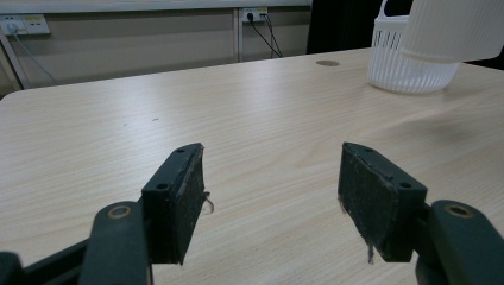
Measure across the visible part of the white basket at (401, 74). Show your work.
Actual span ~ 12.0 cm
Edges: (373, 39), (441, 87)
Span in the image = sqrt((441 - 373)**2 + (87 - 39)**2) = 83 px
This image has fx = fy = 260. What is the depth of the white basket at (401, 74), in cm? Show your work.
Distance = focal length * actual span / span in the image = 260 * 12.0 / 83 = 37.6 cm
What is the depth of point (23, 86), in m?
1.242
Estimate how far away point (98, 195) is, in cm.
19.2
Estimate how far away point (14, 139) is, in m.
0.263
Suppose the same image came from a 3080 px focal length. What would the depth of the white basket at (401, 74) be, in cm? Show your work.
Distance = focal length * actual span / span in the image = 3080 * 12.0 / 83 = 445.3 cm
